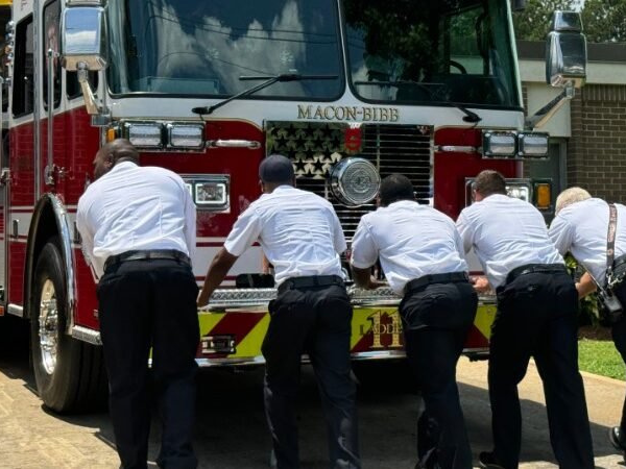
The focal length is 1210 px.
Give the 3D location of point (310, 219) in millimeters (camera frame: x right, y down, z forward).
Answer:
(-13, -77, 6198)

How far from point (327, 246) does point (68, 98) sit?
2.35 meters

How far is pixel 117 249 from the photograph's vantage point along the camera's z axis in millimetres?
5985

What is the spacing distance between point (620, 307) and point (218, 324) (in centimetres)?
213

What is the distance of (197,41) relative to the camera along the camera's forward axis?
22.9 ft

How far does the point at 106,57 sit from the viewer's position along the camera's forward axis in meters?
6.68

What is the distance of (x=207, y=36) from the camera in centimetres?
702

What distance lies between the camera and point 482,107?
25.1ft

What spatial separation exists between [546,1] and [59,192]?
221 ft

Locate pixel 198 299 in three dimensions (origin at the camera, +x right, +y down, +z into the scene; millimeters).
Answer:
(-597, 341, 6370)

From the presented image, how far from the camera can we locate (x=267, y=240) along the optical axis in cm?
621

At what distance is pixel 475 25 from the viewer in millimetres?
7865

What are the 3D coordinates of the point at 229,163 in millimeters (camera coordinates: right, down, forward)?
(-482, -410, 6984)

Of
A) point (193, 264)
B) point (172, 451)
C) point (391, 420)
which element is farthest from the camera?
point (391, 420)

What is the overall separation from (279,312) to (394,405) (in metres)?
3.02

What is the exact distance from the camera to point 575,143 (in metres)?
15.5

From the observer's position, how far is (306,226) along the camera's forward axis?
20.2 ft

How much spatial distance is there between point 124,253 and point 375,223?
1.33m

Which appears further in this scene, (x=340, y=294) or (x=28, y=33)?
(x=28, y=33)

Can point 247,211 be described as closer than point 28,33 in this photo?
Yes

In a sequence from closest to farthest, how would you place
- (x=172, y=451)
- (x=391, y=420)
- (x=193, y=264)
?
(x=172, y=451)
(x=193, y=264)
(x=391, y=420)

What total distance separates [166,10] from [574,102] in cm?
946
